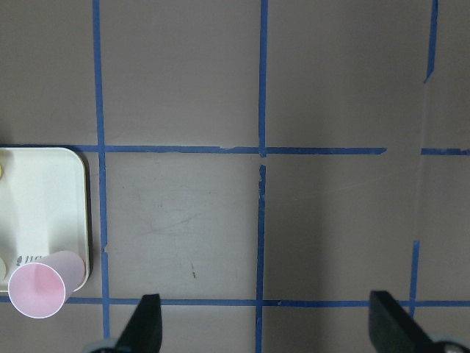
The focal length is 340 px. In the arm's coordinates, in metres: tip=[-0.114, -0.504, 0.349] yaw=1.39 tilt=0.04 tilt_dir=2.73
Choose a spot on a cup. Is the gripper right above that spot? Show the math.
Cup: pixel (41, 284)
Spot straight below the gripper: (245, 198)
Gap right in the picture: about -0.289 m
Gap up in the picture: about -0.109 m
Picture right, in the arm's axes = (cos(yaw), sin(yaw)) = (cos(1.39), sin(1.39)) = (0.180, 0.984)
Picture up, in the arm's axes = (-sin(yaw), cos(yaw)) = (-0.984, 0.180)
Move = gap right * picture right + gap up * picture up = -0.289 * (0.180, 0.984) + (-0.109) * (-0.984, 0.180) = (0.055, -0.304) m
Target = tip + move = (-0.114, -0.504) + (0.055, -0.304) = (-0.059, -0.808) m
Distance to move = sqrt(0.055^2 + (-0.304)^2) = 0.309 m
Lined up (within 0.02 m)? 0.309 >= 0.02, so no
